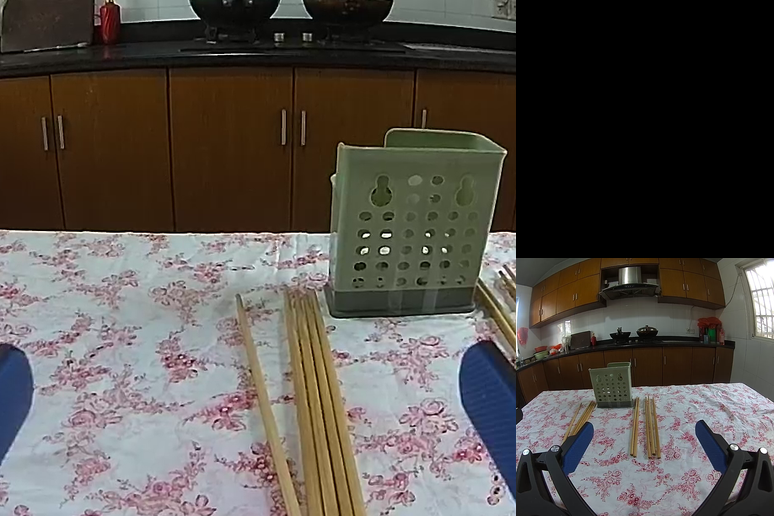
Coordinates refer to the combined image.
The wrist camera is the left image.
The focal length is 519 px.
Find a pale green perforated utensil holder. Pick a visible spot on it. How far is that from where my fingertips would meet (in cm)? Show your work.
Where the fingertips would meet: at (247, 341), depth ~ 13.1 cm
Pale green perforated utensil holder: at (412, 230), depth ~ 39.0 cm
Forward = object depth - fingertip depth = 39.0 - 13.1 = 25.9 cm
Right of the fingertips ~ 12.9 cm
Down from the fingertips ~ -1.6 cm
Total distance = sqrt(forward**2 + right**2 + down**2) = sqrt(25.9**2 + 12.9**2 + (-1.6)**2) = 29.0 cm
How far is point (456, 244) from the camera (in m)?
0.40
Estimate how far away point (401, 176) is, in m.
0.37
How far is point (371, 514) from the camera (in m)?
0.23
